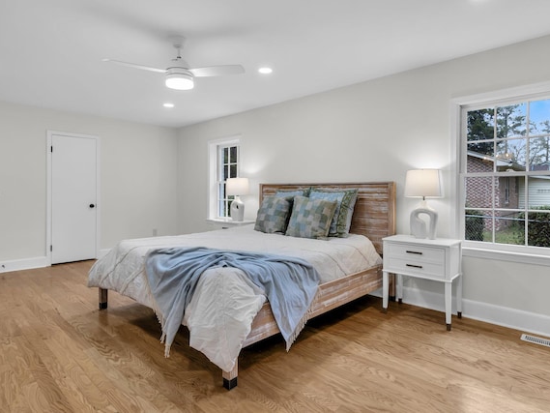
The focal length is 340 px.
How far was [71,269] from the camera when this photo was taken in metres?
5.04

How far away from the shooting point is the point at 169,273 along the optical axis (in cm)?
237

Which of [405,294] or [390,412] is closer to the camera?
[390,412]

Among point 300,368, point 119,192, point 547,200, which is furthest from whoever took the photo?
point 119,192

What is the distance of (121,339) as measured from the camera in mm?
2657

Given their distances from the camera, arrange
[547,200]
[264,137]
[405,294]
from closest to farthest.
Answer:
[547,200]
[405,294]
[264,137]

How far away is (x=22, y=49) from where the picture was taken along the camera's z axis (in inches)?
121

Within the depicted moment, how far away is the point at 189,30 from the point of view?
8.78 feet

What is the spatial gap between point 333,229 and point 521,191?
169cm

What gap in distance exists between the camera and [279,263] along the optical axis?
7.82 ft

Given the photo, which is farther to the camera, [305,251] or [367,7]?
[305,251]

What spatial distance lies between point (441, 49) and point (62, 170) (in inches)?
211

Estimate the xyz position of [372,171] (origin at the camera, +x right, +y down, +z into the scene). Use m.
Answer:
(1.09, -0.39, 3.76)

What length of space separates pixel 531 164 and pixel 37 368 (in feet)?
13.2

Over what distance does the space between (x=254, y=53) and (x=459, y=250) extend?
102 inches

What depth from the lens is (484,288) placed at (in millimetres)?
2981

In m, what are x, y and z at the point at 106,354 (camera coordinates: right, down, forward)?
(-1.17, 1.03, 2.40)

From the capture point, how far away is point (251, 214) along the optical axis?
5.20 meters

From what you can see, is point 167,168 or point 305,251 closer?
point 305,251

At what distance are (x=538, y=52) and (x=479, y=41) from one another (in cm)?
46

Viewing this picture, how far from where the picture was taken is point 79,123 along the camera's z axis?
5.47 meters

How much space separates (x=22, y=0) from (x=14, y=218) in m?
3.65

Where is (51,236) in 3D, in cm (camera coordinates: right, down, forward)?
(-337, 45, 524)
